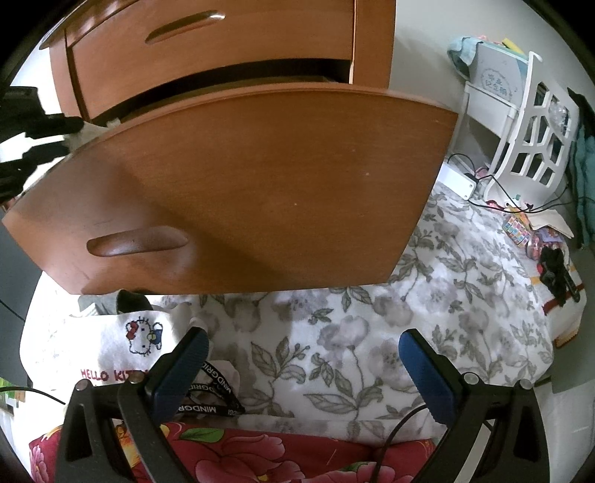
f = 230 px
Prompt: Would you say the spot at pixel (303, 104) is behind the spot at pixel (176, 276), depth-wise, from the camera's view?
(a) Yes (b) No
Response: (b)

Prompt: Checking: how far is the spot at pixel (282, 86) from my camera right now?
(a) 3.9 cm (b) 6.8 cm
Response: (b)

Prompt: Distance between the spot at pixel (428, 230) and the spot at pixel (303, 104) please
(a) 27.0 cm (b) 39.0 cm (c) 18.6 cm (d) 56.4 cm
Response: (b)

